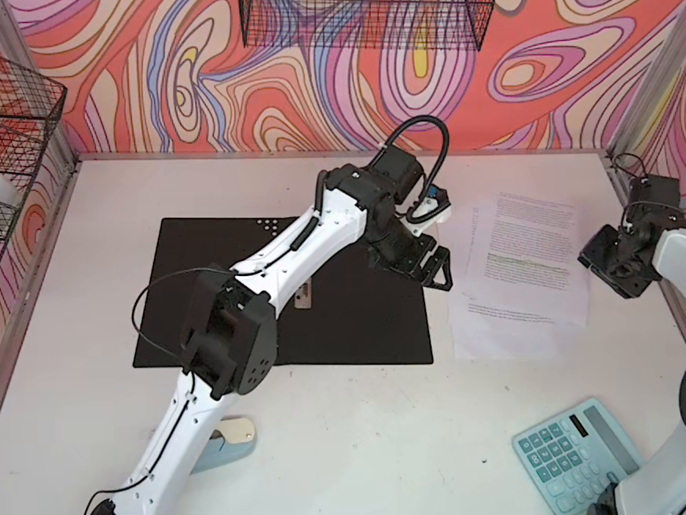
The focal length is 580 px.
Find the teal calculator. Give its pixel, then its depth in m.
(577, 455), 0.823 m
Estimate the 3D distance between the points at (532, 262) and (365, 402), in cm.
41.6
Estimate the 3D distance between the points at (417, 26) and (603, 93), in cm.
43.1
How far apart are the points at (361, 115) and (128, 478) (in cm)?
81.6
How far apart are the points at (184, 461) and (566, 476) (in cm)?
53.6
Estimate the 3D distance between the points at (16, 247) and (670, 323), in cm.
117.6
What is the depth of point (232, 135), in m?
1.239
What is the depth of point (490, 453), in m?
0.843
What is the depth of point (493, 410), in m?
0.882
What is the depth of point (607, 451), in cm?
82.2
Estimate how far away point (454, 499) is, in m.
0.820
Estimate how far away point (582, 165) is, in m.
1.251
